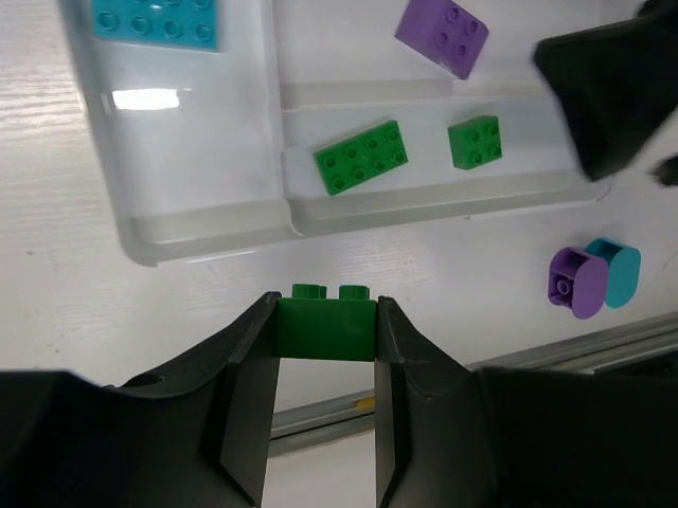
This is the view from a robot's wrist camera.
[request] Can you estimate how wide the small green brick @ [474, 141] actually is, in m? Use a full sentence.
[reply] To fit around the small green brick @ [474, 141], the fingers should spread 0.037 meters.
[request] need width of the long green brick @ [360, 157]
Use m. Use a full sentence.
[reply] To grasp the long green brick @ [360, 157], the gripper must open about 0.032 meters.
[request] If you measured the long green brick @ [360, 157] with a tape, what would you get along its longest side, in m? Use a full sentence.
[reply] Based on the photo, the length of the long green brick @ [360, 157] is estimated at 0.064 meters.
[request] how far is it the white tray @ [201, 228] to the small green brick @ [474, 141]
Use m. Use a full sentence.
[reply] From the white tray @ [201, 228] to the small green brick @ [474, 141] it is 0.203 meters.
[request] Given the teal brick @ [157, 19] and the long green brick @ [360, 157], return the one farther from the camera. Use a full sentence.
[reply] Measured from the camera, the farther of the teal brick @ [157, 19] and the long green brick @ [360, 157] is the long green brick.
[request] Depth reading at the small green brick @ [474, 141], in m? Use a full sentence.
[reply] The small green brick @ [474, 141] is at a depth of 0.300 meters.
